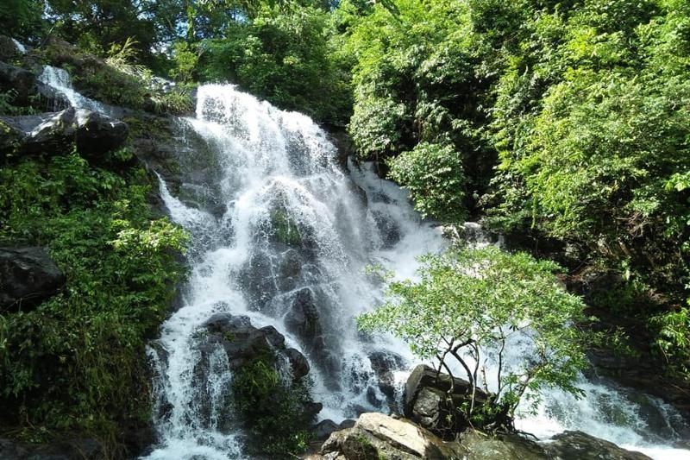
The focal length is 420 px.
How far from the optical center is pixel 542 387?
744 centimetres

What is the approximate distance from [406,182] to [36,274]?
9504mm

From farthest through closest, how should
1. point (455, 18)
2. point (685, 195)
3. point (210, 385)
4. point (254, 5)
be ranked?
point (455, 18)
point (685, 195)
point (210, 385)
point (254, 5)

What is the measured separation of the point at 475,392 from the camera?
6.59 m

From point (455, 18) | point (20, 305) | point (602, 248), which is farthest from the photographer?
point (455, 18)

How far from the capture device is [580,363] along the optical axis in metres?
5.45

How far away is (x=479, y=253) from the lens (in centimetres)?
636

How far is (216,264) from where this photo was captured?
30.6ft

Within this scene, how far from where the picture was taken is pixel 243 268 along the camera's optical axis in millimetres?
9445

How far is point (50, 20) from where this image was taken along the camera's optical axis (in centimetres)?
1528

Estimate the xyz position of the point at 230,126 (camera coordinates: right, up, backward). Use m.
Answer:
(-3.71, 3.36, -13.68)

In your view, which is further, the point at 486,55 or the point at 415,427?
the point at 486,55

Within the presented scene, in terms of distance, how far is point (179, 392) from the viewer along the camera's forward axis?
6.24m

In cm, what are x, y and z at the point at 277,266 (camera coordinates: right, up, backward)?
(-157, -84, -973)

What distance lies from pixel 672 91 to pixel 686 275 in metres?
3.72

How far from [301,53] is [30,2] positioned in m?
8.41

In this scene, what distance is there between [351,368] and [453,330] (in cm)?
328

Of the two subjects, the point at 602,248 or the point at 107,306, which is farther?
the point at 602,248

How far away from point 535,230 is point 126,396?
391 inches

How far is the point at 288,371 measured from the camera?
23.2 feet

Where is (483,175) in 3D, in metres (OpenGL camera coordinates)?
(4.19, 1.64, -12.74)

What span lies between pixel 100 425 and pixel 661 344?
31.8ft

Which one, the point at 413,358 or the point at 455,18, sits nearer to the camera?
the point at 413,358
